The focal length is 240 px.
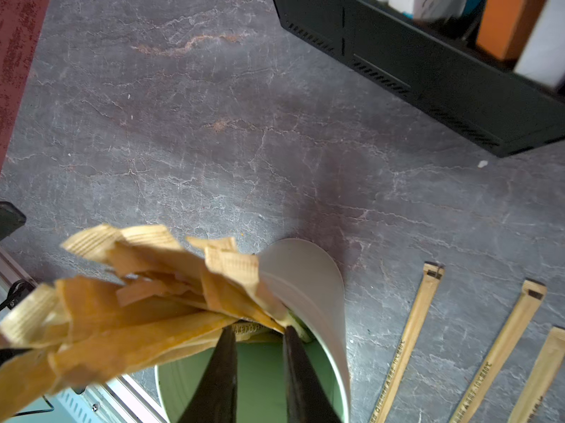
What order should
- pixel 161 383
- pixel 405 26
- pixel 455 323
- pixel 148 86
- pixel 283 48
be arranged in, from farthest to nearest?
pixel 148 86
pixel 283 48
pixel 455 323
pixel 405 26
pixel 161 383

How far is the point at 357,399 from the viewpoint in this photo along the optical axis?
0.260m

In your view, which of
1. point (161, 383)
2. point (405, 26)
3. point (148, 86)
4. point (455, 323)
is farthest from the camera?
point (148, 86)

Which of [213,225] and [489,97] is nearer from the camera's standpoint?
[489,97]

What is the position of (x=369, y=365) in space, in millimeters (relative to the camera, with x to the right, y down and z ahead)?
(88, 147, 257)

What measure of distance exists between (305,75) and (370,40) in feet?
0.269

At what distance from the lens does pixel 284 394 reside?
0.549 feet

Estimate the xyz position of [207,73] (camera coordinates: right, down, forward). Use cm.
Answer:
(-9.7, -16.5, 29.3)

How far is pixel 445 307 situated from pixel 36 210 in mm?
599

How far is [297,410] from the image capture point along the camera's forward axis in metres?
0.064

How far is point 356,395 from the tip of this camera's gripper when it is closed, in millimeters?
226

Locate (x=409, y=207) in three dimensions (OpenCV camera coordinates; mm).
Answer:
(123, -4, 245)

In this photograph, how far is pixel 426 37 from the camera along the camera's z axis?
0.528ft

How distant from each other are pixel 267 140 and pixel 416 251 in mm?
188

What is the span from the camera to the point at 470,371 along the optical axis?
23.7 centimetres

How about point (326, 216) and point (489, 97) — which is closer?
point (489, 97)

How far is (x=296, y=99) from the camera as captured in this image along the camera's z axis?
26.8 centimetres

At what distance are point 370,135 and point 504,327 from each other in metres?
0.200

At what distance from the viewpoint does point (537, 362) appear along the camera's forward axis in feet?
0.742

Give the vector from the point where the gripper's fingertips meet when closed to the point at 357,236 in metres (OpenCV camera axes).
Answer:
(0.085, -0.025, 0.161)

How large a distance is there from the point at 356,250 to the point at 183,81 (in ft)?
0.954

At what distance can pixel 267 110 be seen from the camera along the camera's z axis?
0.276m

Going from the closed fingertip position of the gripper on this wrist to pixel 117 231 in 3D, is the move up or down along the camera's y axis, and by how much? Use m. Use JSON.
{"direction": "up", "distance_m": 0.042}

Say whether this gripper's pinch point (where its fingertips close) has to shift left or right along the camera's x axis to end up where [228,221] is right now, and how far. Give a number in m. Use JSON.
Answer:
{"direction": "left", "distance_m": 0.060}

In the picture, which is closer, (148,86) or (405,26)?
(405,26)

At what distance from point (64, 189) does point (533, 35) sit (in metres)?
0.534

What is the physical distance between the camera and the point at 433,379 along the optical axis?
0.244m
